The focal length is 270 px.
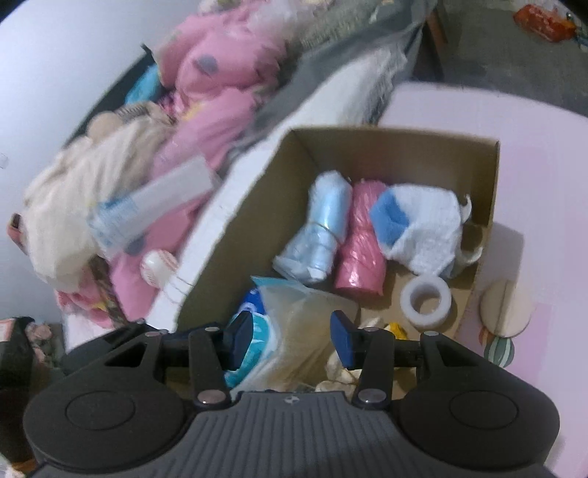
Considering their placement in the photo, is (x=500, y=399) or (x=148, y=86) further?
(x=148, y=86)

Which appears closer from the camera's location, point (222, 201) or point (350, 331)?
point (350, 331)

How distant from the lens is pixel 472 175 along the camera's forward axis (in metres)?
0.18

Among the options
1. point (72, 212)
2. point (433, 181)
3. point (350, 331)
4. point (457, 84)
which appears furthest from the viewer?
point (457, 84)

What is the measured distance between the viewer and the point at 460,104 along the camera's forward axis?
30.7 cm

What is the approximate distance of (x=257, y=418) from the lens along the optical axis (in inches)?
1.97

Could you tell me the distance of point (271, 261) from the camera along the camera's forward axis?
1.025 ft

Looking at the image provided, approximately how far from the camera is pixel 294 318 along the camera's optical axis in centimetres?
21.5

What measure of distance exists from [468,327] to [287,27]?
2.313ft

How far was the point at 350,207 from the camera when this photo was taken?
26.2cm

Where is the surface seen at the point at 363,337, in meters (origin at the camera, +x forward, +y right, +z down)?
(0.095, 0.026, 0.032)

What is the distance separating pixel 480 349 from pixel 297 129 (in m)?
0.28

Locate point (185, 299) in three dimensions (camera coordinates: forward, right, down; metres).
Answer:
(0.255, -0.107, 0.048)

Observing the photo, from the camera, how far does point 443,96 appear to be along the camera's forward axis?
0.33 m

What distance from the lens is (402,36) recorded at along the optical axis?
16.27 inches

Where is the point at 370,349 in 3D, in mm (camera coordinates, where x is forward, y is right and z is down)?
(81, 25, 31)

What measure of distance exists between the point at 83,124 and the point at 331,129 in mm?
2096

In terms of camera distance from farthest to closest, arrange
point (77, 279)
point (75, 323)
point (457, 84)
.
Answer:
point (457, 84) → point (75, 323) → point (77, 279)

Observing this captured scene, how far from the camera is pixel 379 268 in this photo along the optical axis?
0.800 feet

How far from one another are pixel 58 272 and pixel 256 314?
40.3 cm

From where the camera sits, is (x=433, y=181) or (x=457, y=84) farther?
(x=457, y=84)

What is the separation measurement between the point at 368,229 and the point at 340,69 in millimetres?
304

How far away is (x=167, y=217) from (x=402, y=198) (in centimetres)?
32.8
